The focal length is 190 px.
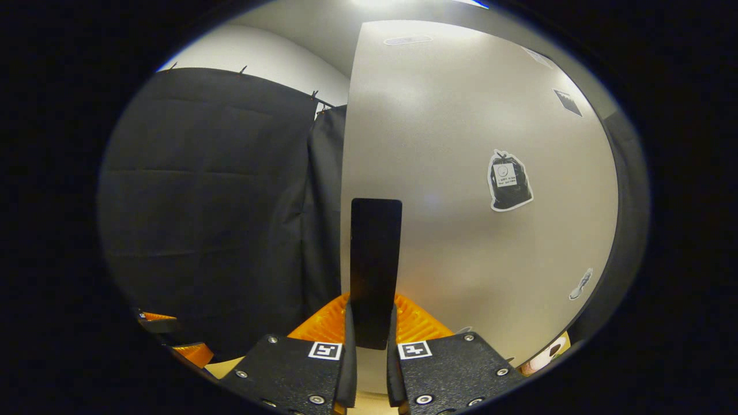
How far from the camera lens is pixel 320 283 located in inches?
29.11

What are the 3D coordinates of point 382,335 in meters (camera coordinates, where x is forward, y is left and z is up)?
(0.110, -0.009, -0.106)

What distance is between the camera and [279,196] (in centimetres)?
78.0

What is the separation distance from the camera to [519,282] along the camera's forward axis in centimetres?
11.3

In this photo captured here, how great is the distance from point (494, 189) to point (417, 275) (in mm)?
102

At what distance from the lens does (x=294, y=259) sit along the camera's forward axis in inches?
29.58

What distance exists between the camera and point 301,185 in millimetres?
869

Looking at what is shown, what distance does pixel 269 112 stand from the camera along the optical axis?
79.2 centimetres

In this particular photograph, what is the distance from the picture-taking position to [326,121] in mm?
1038

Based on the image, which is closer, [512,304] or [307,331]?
[307,331]

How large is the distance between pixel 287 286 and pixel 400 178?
0.783m

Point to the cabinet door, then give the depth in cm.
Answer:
(461,173), 12.9 cm

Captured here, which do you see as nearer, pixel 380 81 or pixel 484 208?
pixel 484 208

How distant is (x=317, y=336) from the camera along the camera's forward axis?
71 millimetres

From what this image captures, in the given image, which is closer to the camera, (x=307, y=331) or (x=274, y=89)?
(x=307, y=331)

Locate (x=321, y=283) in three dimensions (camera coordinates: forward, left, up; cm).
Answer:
(73.8, 21.4, -35.8)

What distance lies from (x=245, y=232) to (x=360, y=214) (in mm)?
738

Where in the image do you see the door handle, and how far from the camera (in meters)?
[375,271], 0.110 meters

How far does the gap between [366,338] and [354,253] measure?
0.081 meters
